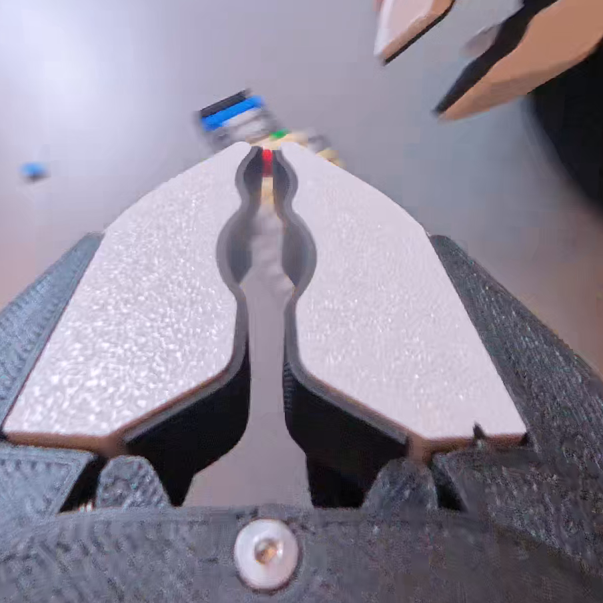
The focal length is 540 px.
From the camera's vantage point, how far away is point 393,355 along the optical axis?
0.257 feet

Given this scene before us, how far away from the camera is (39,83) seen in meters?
0.26

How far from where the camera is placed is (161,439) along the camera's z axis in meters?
0.07

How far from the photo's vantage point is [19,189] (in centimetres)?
24.1

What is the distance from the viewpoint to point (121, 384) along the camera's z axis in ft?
0.24

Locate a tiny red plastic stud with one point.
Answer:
(267, 159)

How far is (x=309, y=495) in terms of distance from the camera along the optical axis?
0.748 ft

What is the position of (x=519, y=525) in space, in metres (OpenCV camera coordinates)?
(0.022, 0.021, 0.064)

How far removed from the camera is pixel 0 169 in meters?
0.24

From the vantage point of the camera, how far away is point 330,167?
0.369ft

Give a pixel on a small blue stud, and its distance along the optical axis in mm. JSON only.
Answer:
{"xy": [33, 171], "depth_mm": 241}
